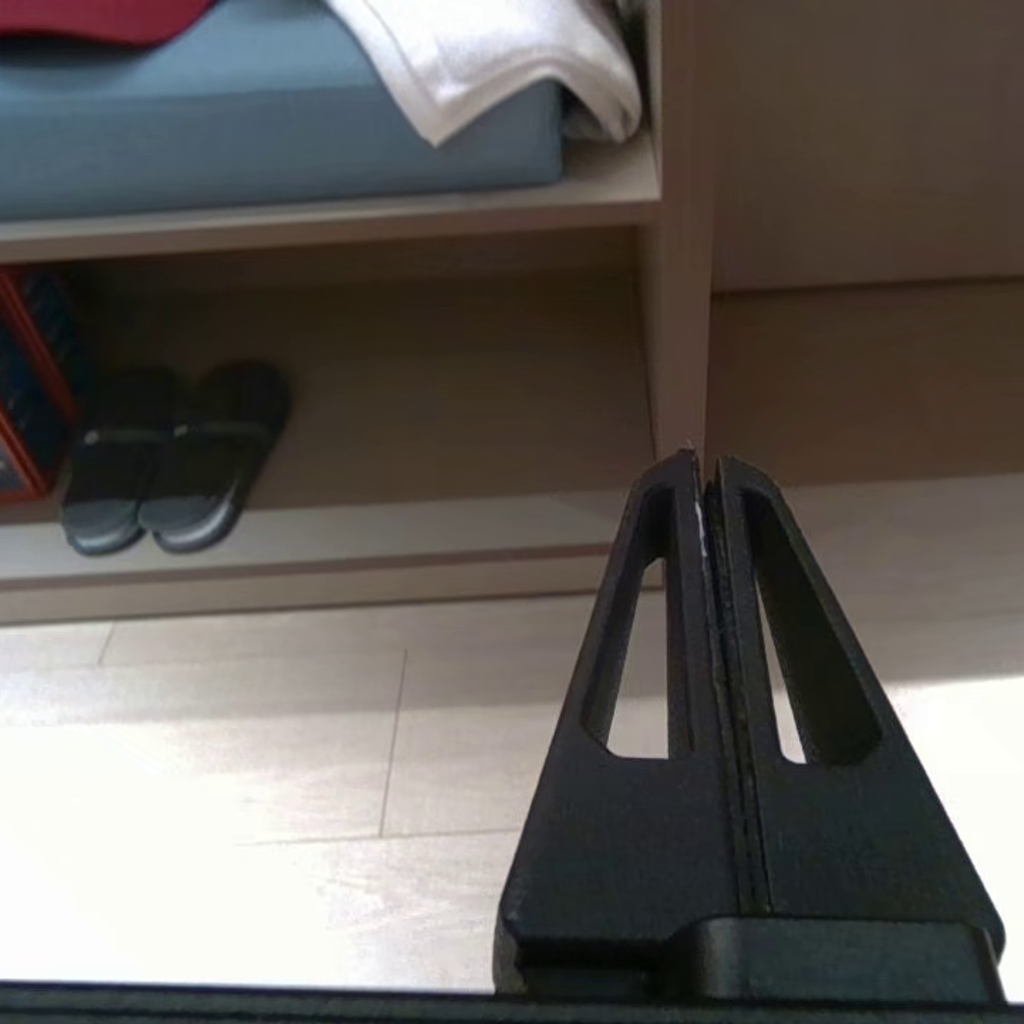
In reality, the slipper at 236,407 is 10.3 cm wide.
